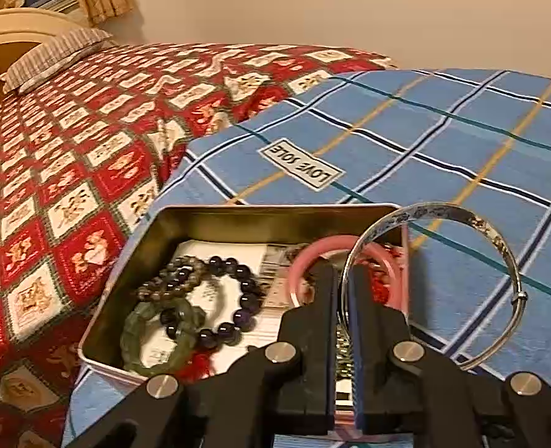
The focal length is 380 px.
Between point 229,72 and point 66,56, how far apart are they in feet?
4.712

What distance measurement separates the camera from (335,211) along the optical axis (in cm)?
26.7

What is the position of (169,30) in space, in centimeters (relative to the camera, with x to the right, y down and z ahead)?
(-74.7, -124.6, 223.1)

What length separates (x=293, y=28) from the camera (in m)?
1.733

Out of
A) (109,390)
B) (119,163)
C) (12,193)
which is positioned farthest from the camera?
(12,193)

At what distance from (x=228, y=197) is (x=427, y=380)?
315mm

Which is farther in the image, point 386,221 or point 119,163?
point 119,163

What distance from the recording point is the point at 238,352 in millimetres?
246

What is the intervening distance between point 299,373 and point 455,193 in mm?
271

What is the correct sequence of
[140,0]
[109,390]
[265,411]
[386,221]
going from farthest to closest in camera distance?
[140,0] → [109,390] → [386,221] → [265,411]

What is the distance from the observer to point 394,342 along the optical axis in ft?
0.284

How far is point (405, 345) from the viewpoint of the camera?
0.265ft

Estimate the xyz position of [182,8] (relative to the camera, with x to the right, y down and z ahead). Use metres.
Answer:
(-0.677, -1.399, 2.203)

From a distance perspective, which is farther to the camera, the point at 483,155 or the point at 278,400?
the point at 483,155

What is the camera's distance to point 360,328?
89mm

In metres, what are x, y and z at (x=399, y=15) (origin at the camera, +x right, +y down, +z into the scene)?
(0.471, -0.824, 1.286)

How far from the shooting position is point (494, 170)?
0.302 meters

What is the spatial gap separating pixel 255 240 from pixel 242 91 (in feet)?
1.102

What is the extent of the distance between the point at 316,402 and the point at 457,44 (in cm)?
148.2

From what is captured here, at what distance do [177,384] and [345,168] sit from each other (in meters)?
0.319

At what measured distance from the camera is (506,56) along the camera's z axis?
3.525 feet

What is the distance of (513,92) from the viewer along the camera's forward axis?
0.367 m

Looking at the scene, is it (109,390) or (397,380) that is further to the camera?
(109,390)
